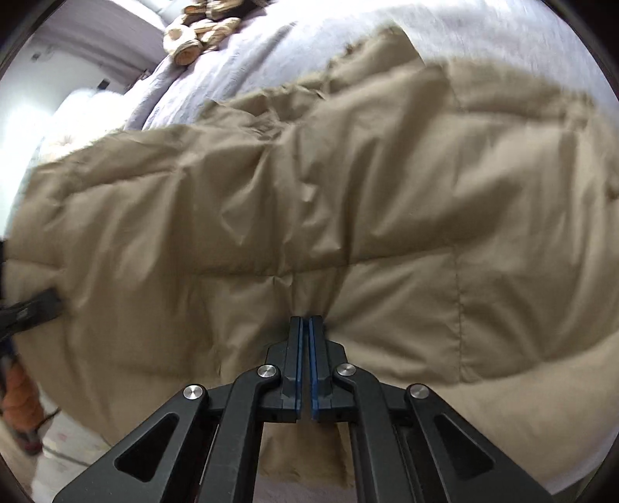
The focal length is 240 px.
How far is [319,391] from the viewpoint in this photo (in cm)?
7.2

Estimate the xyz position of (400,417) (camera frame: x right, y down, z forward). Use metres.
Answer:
(0.032, 0.049, 0.061)

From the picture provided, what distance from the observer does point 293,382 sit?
7.6cm

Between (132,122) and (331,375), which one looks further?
(132,122)

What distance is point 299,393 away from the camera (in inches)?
2.84

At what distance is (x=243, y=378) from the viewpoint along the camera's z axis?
0.07 metres

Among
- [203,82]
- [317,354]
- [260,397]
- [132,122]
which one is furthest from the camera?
[132,122]

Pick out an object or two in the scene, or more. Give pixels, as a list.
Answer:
- bed cover (252,50)
- jacket (387,201)

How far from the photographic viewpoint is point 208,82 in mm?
389

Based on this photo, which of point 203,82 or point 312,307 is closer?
point 312,307

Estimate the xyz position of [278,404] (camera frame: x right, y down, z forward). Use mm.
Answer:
(-7, 45, 67)

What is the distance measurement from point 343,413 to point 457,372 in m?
0.07

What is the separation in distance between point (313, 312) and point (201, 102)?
19.04 inches

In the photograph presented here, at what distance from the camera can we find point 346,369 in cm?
7.8

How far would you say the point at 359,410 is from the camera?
0.06m

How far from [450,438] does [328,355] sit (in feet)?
0.19

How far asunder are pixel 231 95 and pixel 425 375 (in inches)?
17.72

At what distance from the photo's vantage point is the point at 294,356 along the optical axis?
0.09 metres
